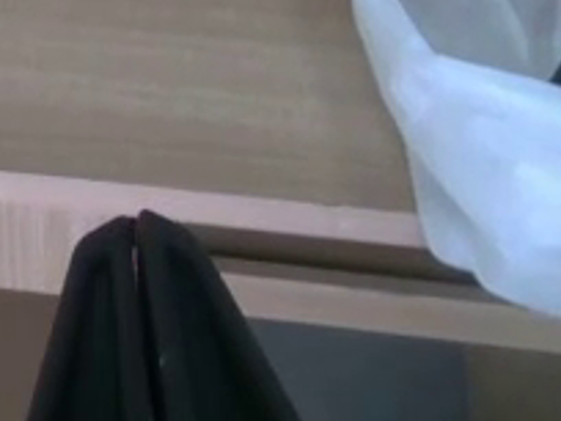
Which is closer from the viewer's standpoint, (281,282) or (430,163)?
(430,163)

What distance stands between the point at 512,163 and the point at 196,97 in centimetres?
19.0

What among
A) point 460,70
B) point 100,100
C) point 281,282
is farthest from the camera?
point 281,282

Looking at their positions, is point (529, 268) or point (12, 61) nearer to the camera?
point (529, 268)

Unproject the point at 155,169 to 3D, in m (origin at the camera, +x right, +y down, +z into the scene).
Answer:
(-0.073, -0.024, 0.548)

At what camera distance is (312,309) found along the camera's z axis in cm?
67.1

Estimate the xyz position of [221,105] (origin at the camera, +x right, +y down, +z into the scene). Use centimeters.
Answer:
(-3.8, -6.5, 59.4)

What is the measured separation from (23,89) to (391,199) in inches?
9.13

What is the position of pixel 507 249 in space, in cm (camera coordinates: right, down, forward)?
(11.2, 2.1, 52.0)

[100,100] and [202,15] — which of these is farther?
[202,15]

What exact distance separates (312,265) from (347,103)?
115 mm

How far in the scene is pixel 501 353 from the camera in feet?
4.10

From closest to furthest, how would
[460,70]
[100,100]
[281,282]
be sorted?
[460,70] → [100,100] → [281,282]

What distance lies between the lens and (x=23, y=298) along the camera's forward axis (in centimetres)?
115.6

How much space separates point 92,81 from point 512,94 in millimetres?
242

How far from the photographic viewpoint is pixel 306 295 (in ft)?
2.14

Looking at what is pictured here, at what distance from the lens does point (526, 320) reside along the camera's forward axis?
682 millimetres

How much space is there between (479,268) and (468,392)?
0.83 metres

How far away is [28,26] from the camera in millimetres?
606

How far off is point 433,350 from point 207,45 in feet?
2.77

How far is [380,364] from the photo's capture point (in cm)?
133.8

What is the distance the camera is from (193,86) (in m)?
0.60

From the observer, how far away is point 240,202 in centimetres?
55.2
